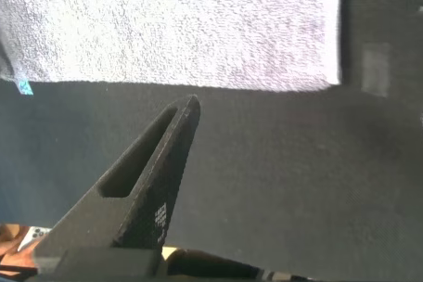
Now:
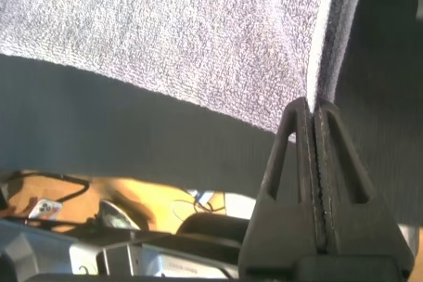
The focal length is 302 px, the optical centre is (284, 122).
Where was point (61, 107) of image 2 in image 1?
[22, 166]
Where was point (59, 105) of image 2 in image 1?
[20, 164]
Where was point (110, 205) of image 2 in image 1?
hidden
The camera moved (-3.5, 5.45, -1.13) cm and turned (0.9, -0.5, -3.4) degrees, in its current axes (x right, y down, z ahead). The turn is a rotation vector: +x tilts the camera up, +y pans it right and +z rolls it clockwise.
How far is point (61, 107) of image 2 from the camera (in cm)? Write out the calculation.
Same point in image 1: (22, 166)
Lens distortion: too large to triangulate
Depth ~ 34.9 cm
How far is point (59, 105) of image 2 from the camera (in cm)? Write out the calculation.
Same point in image 1: (20, 164)
Lens distortion: too large to triangulate
Depth ~ 34.9 cm
